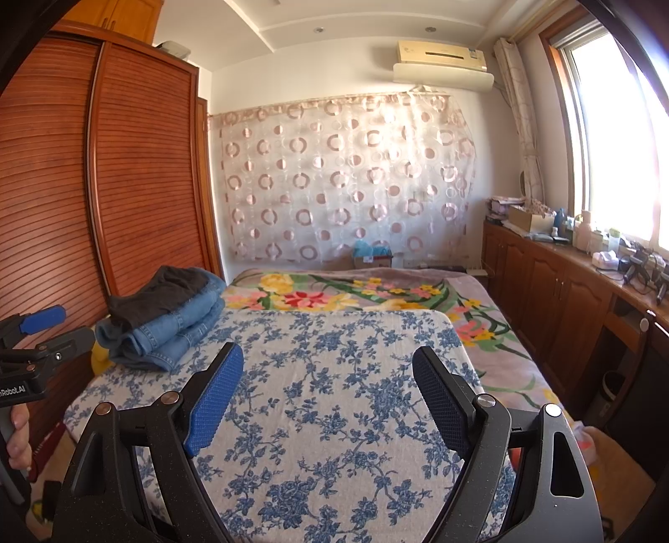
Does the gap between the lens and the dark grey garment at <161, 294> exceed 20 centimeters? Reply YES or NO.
YES
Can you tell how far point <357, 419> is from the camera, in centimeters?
29.2
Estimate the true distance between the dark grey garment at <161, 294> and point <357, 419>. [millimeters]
403
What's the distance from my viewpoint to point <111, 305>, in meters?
0.365
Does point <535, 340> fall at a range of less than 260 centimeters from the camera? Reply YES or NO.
YES
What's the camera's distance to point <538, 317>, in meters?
1.156
